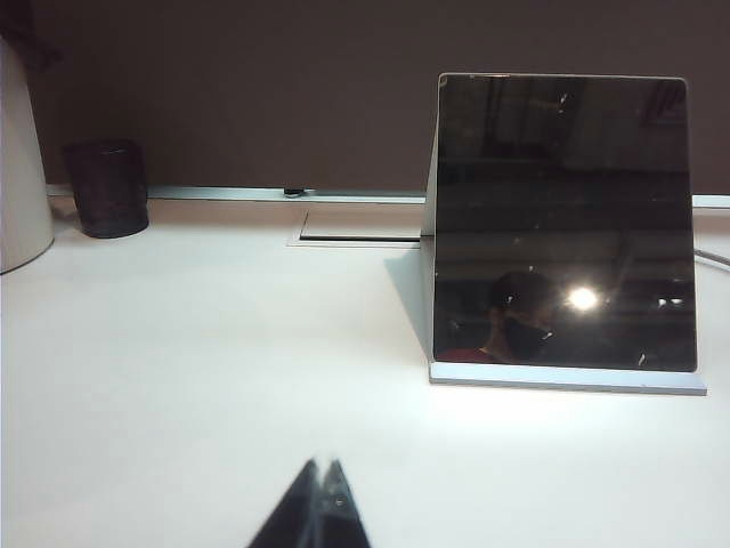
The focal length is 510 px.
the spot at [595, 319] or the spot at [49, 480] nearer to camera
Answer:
the spot at [49, 480]
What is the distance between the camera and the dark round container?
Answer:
22.9 inches
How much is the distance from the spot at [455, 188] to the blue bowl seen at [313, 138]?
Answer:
The camera can't see the blue bowl from here.
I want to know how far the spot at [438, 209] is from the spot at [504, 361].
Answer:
5.0 inches
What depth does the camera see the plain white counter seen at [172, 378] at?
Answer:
14.8 inches
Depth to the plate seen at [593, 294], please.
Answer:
I can't tell, because I don't see any plate.
